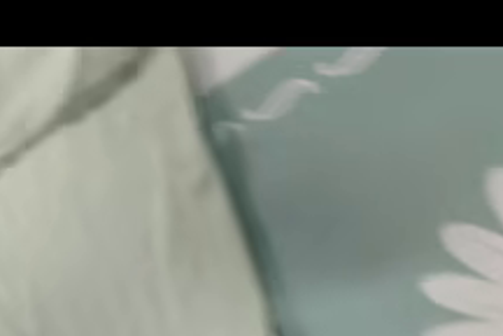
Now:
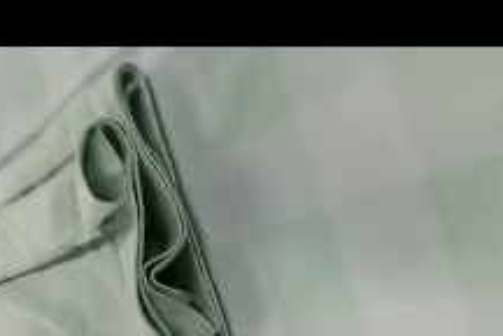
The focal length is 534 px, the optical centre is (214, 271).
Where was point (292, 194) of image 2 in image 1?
out of view
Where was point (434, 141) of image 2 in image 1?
out of view
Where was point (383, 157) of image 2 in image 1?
out of view
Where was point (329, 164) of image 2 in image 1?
out of view
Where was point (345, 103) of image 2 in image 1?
out of view
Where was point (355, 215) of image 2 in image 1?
out of view
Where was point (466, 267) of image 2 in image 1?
out of view
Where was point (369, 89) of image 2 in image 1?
out of view
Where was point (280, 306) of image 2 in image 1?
out of view
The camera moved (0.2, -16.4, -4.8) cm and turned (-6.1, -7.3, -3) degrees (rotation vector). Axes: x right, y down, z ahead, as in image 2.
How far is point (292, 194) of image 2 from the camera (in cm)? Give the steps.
Match in image 1: out of view, so can't triangulate
Depth by eye ≈ 21.6 cm
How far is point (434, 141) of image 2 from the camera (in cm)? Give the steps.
Match in image 1: out of view, so can't triangulate
Depth by eye ≈ 17.1 cm
